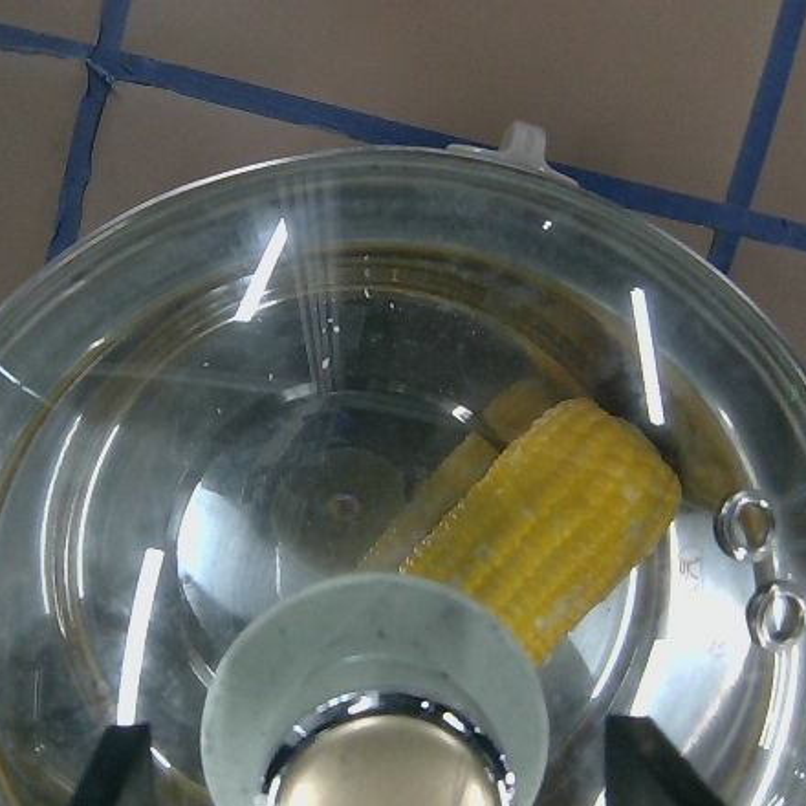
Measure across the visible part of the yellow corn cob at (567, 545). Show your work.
Physical size ≈ 4.8 cm
Endpoints: (488, 472), (613, 588)
Apparent size = √((613 - 488)² + (588 - 472)²) = 171 px
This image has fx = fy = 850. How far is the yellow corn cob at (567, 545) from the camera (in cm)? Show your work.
Distance = focal length · physical size / apparent size = 850 · 4.8 / 171 = 23.9 cm
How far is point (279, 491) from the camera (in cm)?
30.0
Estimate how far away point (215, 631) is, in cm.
30.1
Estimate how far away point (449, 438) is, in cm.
29.5
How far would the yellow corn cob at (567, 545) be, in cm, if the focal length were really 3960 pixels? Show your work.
Distance = focal length · physical size / apparent size = 3960 · 4.8 / 171 = 111.2 cm
